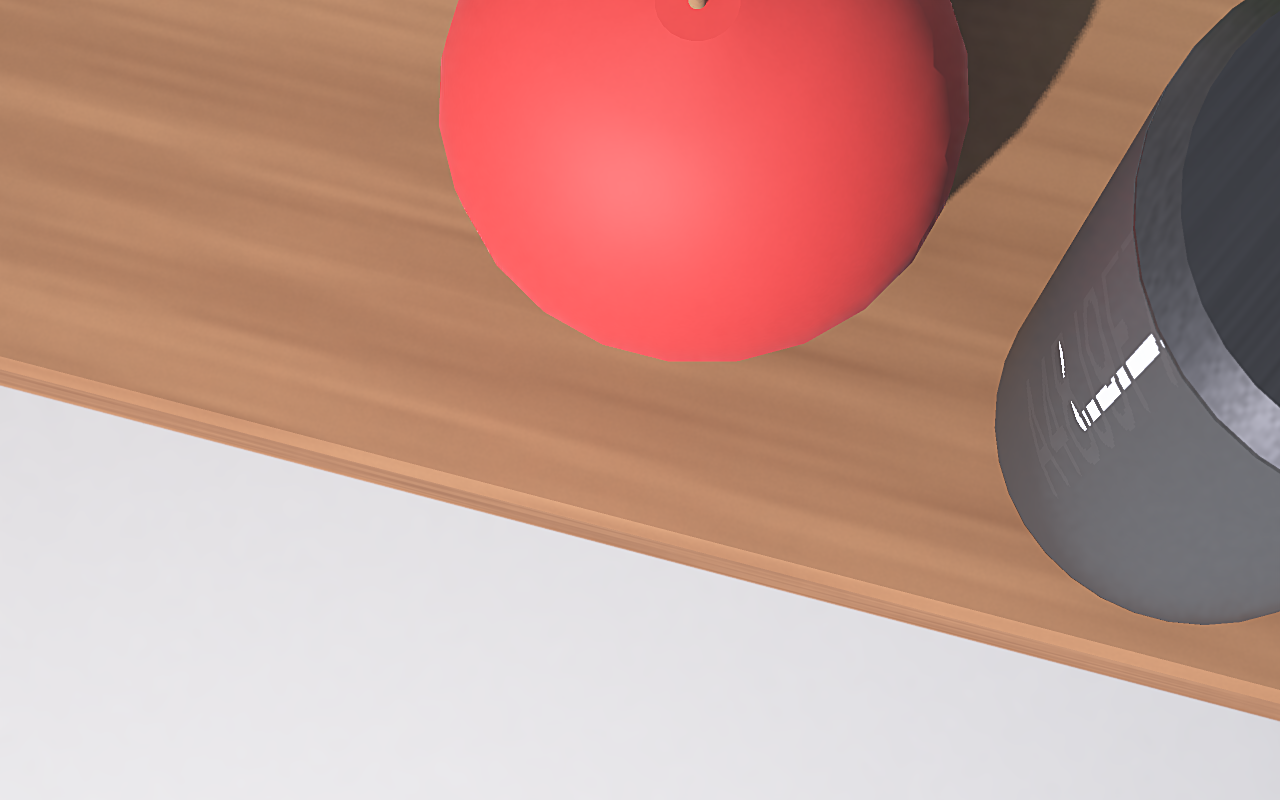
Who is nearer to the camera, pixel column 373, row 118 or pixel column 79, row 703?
Pixel column 373, row 118 is closer to the camera.
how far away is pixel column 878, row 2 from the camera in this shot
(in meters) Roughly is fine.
Roughly 0.26 meters from the viewpoint.
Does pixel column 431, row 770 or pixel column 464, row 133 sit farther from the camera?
Pixel column 431, row 770 is farther.
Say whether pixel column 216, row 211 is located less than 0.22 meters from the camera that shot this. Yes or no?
no
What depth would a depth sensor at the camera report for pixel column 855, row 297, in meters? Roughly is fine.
About 0.28 meters.
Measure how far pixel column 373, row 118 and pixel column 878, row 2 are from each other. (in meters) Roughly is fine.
Estimated: 0.11 meters.
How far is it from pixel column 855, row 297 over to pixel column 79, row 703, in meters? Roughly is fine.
Roughly 0.94 meters in a straight line.
